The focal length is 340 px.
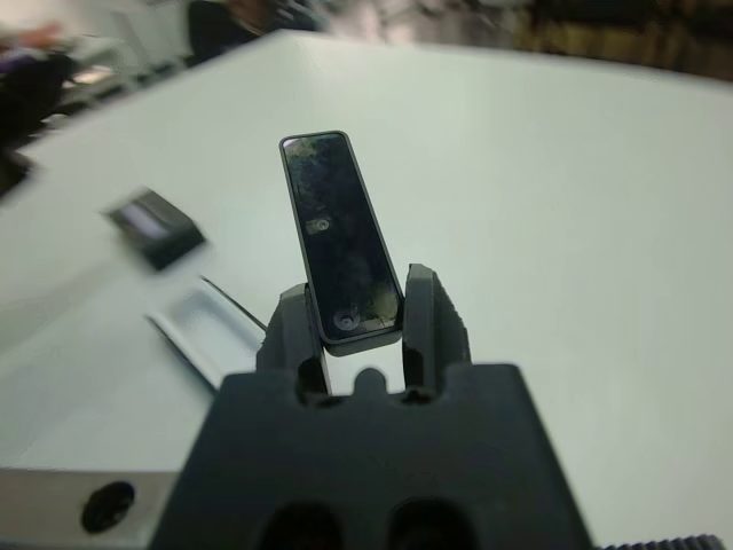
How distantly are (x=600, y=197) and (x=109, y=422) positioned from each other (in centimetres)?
40.6

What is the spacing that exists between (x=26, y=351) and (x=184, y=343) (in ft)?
0.560

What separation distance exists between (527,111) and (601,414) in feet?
1.168

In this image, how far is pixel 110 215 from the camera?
34.4 cm

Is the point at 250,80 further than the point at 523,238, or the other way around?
the point at 250,80

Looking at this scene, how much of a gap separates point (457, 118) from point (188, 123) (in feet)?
1.401

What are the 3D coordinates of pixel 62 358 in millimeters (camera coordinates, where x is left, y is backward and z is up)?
(249, -264, -51)

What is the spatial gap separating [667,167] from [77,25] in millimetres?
3547

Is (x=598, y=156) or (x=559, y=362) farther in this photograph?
(x=598, y=156)

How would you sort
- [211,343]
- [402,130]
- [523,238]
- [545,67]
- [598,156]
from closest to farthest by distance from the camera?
[211,343], [523,238], [598,156], [402,130], [545,67]

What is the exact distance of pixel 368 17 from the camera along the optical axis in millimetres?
3480

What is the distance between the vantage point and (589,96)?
15.64 inches

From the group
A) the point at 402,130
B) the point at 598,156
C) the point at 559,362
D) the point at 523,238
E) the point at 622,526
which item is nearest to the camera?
the point at 622,526

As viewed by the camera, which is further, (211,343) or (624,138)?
(624,138)

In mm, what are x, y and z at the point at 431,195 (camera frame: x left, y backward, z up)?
(-50, -325, 94)

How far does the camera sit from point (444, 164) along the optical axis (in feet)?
1.162

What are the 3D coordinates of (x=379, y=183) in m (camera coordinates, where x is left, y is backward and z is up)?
(-0.001, -0.350, 0.113)

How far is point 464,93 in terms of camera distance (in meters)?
0.455

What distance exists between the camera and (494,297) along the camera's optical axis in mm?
240

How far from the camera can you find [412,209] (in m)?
0.316

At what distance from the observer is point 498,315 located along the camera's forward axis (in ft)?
0.754

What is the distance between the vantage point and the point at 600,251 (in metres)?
0.251

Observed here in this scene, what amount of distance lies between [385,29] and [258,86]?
3.497 metres
